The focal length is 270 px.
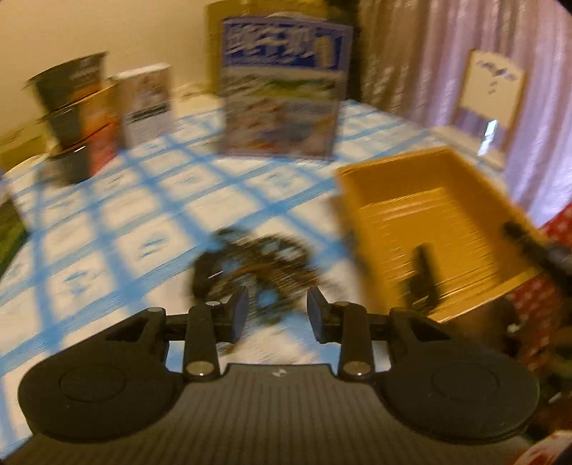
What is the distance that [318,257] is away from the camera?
0.33 m

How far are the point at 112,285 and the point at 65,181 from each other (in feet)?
1.23

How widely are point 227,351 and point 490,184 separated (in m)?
0.38

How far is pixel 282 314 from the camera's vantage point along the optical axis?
26.1cm

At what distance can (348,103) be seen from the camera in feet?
3.13

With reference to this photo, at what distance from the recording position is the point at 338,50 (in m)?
0.39

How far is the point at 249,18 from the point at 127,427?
0.51m

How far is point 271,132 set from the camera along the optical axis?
495 millimetres

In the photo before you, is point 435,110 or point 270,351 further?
point 435,110

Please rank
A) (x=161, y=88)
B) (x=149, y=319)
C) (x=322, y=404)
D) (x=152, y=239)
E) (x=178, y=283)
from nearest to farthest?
(x=322, y=404) < (x=149, y=319) < (x=178, y=283) < (x=152, y=239) < (x=161, y=88)

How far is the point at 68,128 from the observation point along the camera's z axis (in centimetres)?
38.3

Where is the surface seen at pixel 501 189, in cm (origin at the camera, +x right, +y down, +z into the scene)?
(59.5, -10.0, 51.9)

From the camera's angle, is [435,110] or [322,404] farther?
[435,110]

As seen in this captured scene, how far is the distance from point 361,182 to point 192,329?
1.192 feet

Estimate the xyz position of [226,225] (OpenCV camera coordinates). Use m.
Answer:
(-0.072, -0.002, 0.364)

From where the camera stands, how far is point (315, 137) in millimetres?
501

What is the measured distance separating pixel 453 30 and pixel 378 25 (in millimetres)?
551

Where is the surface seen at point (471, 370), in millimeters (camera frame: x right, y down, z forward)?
(50, 37, 48)

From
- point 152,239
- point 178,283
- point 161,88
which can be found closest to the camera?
point 178,283

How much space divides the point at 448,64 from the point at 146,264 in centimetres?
181.0

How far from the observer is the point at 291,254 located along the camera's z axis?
12.77 inches

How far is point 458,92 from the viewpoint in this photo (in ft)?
3.90

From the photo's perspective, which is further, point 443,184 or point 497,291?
point 443,184
